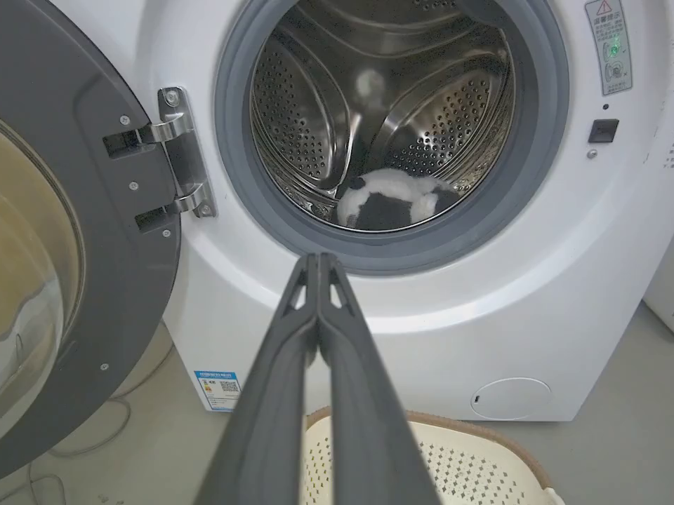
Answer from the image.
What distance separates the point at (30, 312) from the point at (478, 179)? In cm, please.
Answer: about 44.8 cm
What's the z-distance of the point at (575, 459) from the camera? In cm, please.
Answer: about 53.1 cm
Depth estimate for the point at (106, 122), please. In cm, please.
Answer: about 27.0 cm
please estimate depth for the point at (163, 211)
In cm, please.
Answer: about 34.1 cm
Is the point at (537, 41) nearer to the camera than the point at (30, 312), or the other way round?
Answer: the point at (30, 312)
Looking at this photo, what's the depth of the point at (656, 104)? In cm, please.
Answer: about 29.3 cm
